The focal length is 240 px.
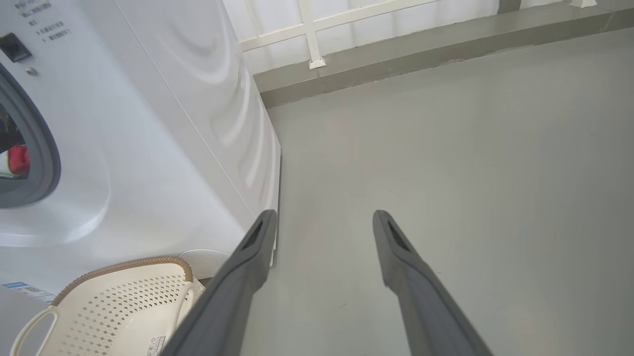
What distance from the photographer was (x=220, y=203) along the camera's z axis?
1.091 feet

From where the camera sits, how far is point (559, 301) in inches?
13.11

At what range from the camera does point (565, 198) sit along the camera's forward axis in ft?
1.43

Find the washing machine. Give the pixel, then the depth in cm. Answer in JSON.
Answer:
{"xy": [149, 123], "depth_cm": 24.3}

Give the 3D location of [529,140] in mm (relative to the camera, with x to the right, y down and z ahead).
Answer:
(492, -85, 547)

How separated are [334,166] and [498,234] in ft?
1.24

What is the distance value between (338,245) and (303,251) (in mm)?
71

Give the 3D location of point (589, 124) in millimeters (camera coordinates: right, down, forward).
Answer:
(631, -123, 533)

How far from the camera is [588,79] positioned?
24.69 inches

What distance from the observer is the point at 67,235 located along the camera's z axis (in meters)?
0.37

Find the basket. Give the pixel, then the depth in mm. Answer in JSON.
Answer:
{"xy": [114, 306], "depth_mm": 458}

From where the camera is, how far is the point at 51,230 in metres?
0.37

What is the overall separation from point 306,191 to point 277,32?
24.56 inches

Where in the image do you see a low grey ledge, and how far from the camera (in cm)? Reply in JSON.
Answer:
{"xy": [421, 54], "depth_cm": 86.3}

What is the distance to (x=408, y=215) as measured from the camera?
494mm

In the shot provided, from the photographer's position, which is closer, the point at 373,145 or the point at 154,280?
the point at 154,280

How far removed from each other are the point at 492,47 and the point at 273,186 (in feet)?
2.98

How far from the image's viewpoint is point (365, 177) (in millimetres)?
597

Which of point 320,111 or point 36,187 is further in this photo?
point 320,111

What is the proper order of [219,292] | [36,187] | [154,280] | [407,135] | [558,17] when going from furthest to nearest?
1. [558,17]
2. [407,135]
3. [154,280]
4. [36,187]
5. [219,292]
